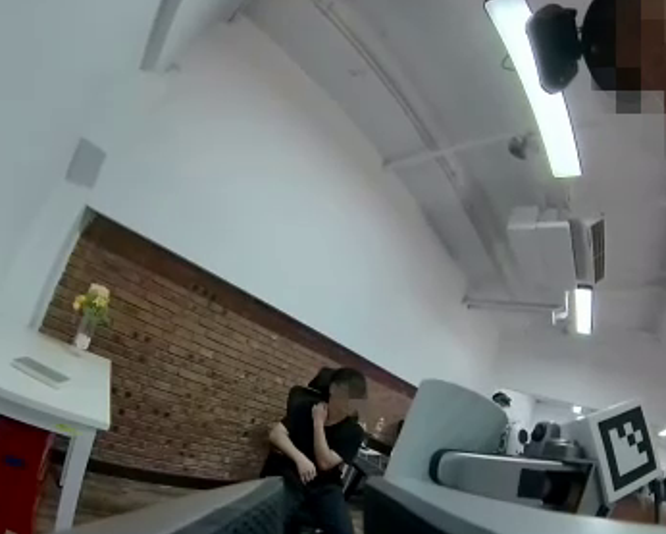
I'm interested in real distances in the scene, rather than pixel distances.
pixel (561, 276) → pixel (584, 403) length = 2489 mm
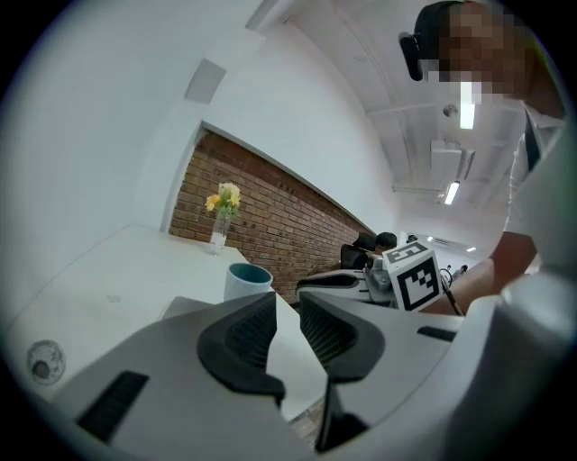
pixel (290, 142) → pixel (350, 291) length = 1082 mm
